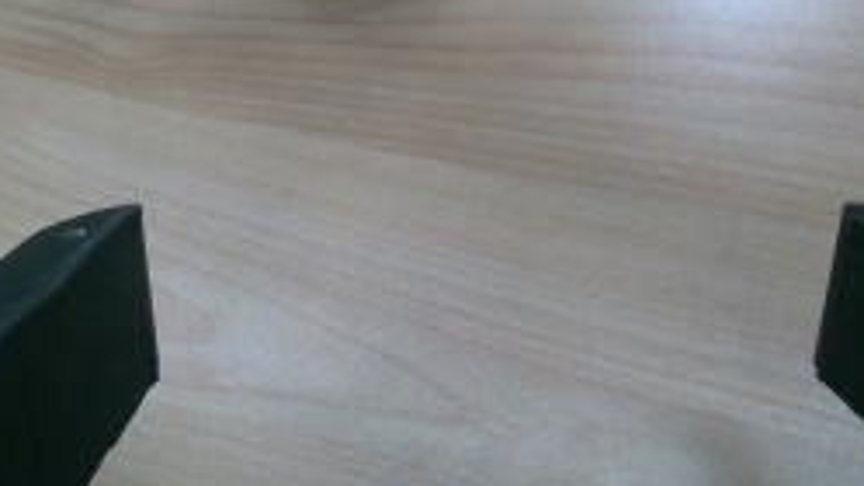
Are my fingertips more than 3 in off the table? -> No.
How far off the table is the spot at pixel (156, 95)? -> 0.0 in.
